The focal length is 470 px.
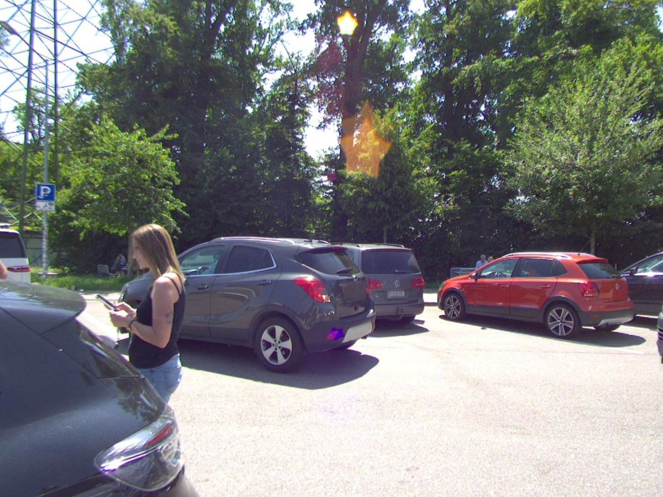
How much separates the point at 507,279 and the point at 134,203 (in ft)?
45.1

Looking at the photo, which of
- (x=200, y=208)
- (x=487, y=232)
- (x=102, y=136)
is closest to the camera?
(x=102, y=136)

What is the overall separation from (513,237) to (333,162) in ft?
36.5

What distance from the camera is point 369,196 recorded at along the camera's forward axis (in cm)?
1836

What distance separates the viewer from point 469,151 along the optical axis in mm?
25482

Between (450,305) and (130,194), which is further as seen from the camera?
(130,194)

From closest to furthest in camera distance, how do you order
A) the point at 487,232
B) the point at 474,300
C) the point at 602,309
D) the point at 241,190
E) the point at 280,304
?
the point at 280,304 → the point at 602,309 → the point at 474,300 → the point at 487,232 → the point at 241,190

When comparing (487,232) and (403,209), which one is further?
(487,232)

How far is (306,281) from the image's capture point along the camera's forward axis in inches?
224

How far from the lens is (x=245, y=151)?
30126 millimetres

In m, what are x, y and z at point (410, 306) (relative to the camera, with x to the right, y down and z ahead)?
(1.49, 1.05, 8.93)

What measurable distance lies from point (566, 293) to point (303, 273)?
503 centimetres

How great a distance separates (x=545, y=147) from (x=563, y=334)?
12.2 m

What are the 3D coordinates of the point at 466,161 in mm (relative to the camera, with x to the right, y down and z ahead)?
(7396, -4609, 25942)

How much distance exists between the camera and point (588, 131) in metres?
17.2

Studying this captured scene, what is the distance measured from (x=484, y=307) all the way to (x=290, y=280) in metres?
5.36

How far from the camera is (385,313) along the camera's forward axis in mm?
8757

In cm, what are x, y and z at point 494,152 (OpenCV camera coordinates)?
(849, -482, 2460)

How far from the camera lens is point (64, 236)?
98.5ft

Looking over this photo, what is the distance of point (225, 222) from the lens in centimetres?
2756

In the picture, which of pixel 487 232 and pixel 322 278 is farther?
pixel 487 232

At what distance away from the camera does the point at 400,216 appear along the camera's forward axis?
18.0 metres

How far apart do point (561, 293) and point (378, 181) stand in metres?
10.2
